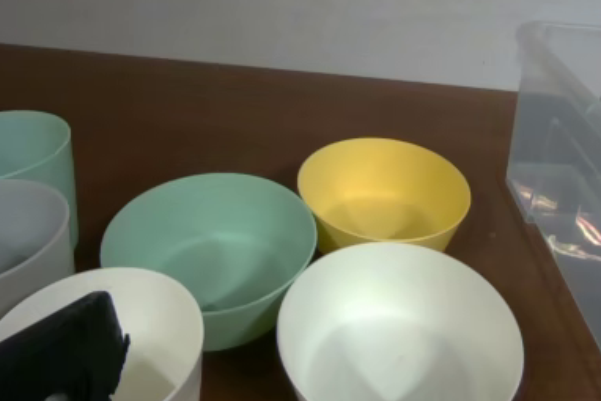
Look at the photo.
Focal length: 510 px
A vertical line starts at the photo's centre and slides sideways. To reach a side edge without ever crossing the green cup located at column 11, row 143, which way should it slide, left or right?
right
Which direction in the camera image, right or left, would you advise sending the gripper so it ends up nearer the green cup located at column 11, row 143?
left
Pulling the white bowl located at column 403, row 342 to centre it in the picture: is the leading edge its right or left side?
left
